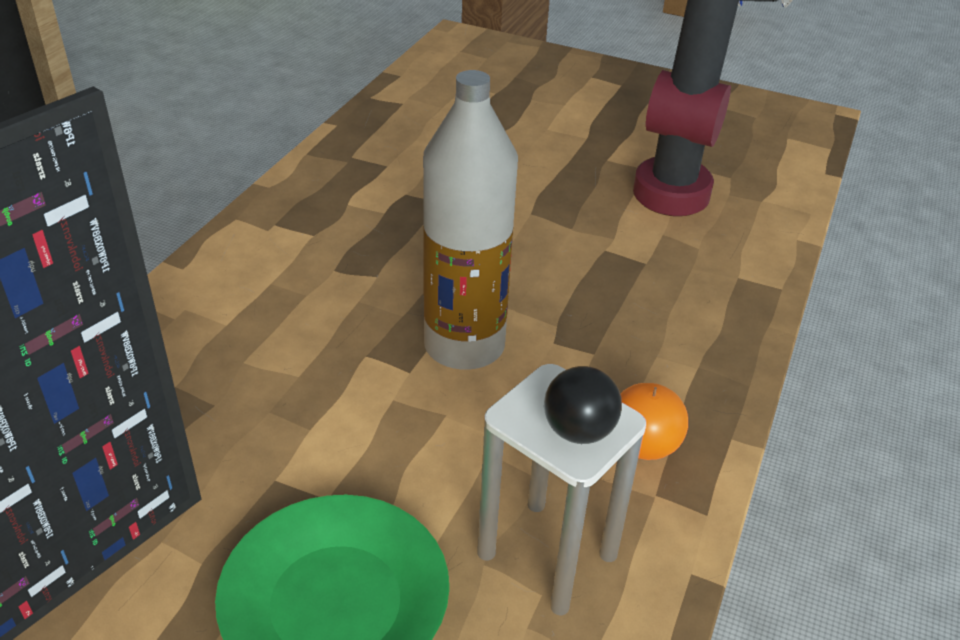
Q1. What depth would a depth sensor at the camera report for the spot at pixel [558, 612]? (Unit: inches) Digits only.
A1. 31.3

Q2. What depth would a depth sensor at the camera report for the spot at pixel [777, 315]? (Unit: inches) Digits only.
A2. 43.3

Q3. What depth would a depth sensor at the camera report for the bottle at [468, 229]? (Unit: inches) Digits only.
A3. 35.3

Q4. What depth would a depth sensor at the camera report for the ball at [582, 405]? (Unit: inches) Digits only.
A4. 26.6

Q5. What depth would a depth sensor at the camera report for the spot at pixel [432, 306]? (Unit: inches) Digits only.
A5. 38.5

